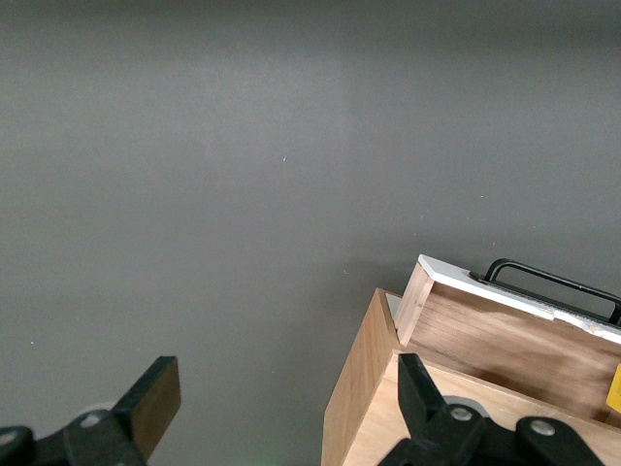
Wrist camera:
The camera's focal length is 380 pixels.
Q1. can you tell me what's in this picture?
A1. a wooden box with a pulled-out drawer that has a white front and a black handle sits on a grey surface, with a bit of something yellow at the right edge and two black gripper fingers at the bottom.

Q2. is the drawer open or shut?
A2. open

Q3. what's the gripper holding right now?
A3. nothing

Q4. Camera-to-bare grey table at (243, 174) range? Answer in centimetres. Answer in a sentence.
A4. The range from the camera to the bare grey table at (243, 174) is 58.8 cm.

